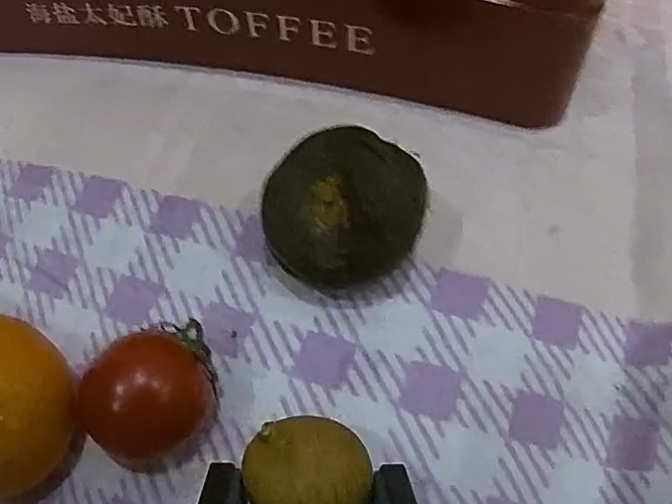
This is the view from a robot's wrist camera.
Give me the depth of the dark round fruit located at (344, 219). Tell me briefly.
Approximately 13.3 cm.
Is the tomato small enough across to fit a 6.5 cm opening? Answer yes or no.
yes
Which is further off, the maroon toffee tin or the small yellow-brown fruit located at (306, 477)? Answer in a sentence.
That would be the maroon toffee tin.
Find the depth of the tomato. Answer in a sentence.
Its depth is about 11.9 cm.
